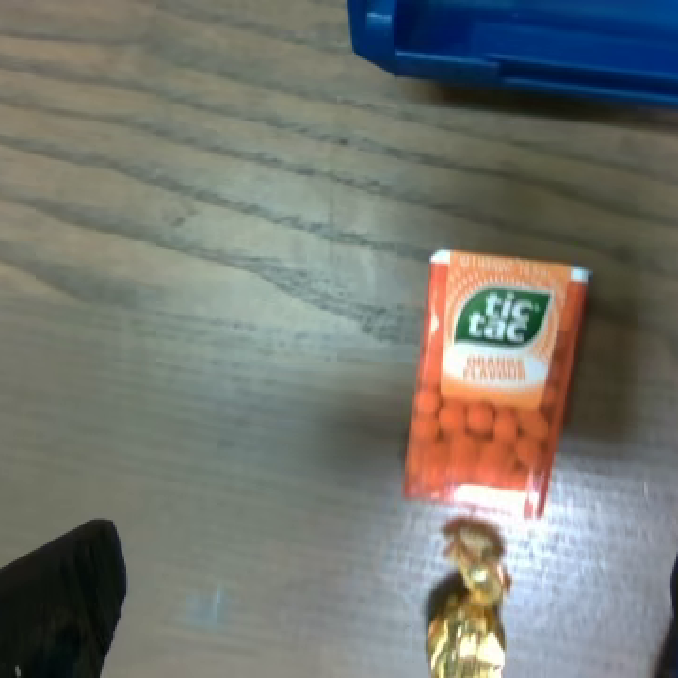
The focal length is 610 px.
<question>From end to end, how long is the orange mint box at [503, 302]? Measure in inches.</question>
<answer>2.4 inches</answer>
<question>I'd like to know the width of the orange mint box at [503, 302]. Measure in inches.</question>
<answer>1.4 inches</answer>
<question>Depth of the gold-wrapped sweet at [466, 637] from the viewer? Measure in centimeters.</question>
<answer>16.0 centimeters</answer>
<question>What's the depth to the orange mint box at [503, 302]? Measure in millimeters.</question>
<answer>146 millimeters</answer>
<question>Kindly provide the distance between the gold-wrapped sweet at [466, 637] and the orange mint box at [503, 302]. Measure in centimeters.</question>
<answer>8.9 centimeters</answer>
